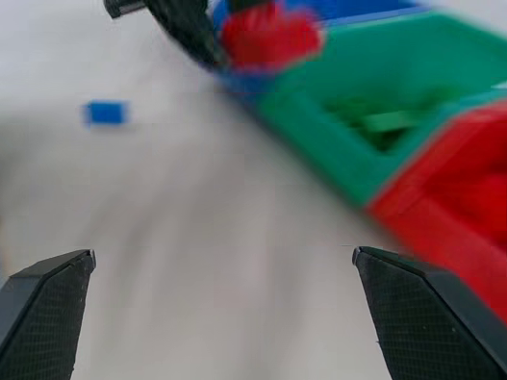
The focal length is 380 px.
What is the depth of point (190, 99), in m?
0.349
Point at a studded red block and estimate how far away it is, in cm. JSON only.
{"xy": [451, 207], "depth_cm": 20.5}
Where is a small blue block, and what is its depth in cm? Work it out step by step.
Pixel: (101, 113)
Edge pixels: (86, 113), (127, 113)
Span in the image = 127 - 86 = 41 px
Physical span ≈ 3.3 cm
Distance = focal length * physical span / span in the image = 380 * 3.3 / 41 = 30.6 cm
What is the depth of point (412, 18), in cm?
29.7
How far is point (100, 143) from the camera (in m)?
0.298
